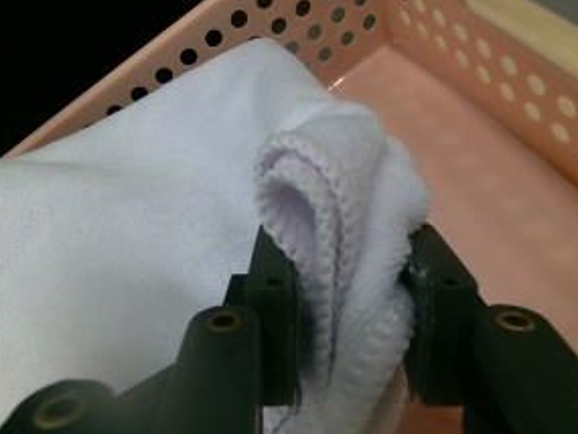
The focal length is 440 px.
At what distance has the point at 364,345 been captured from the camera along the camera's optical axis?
82 mm

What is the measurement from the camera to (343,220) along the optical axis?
0.085 meters

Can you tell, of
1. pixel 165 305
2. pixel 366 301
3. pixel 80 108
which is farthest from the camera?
pixel 80 108

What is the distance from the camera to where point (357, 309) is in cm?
8.5

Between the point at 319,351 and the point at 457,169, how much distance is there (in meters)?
0.150

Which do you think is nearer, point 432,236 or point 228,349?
point 228,349

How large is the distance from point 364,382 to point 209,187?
0.324 ft

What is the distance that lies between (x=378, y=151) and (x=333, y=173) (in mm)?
20

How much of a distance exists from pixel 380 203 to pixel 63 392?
66 millimetres

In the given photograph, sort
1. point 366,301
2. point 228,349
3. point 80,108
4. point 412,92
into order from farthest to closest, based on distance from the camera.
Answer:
point 412,92 > point 80,108 > point 366,301 > point 228,349

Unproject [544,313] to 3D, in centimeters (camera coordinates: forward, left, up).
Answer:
(16.5, -9.9, -3.7)

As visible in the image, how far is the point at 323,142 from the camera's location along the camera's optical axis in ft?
0.289

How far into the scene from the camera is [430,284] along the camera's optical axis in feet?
0.249

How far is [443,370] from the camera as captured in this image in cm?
7.7

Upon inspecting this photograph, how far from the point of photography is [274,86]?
0.162m

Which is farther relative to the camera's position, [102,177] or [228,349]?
[102,177]

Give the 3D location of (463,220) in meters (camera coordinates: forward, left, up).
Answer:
(0.194, -0.078, -0.001)

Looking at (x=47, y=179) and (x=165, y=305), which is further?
(x=47, y=179)

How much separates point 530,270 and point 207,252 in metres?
0.128

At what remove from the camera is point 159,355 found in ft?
0.421

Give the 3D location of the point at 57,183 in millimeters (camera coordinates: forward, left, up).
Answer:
(164, 85, 12)

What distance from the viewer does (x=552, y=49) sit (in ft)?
0.709

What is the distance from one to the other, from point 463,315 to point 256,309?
3.6 cm
